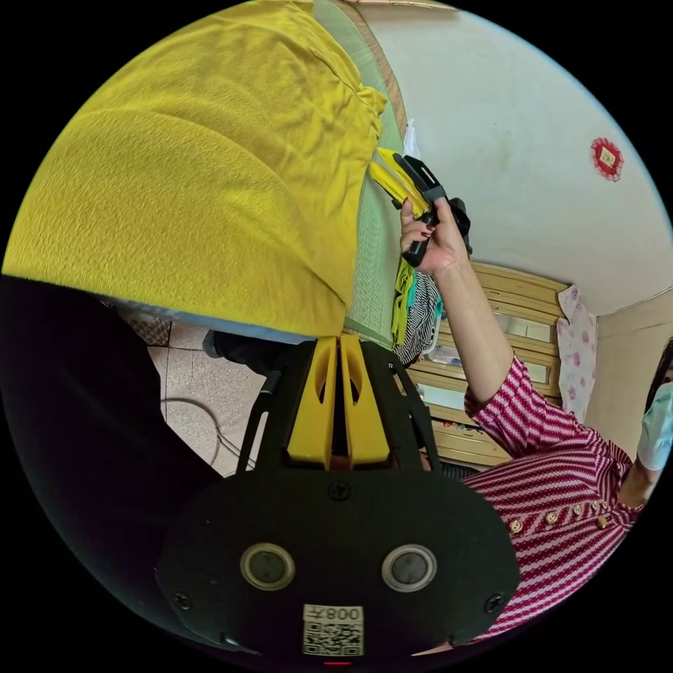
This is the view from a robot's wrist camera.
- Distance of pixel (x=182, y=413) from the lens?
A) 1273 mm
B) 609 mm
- B
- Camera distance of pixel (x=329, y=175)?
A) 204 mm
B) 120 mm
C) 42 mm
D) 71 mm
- A
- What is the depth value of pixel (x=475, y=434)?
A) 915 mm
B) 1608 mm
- B
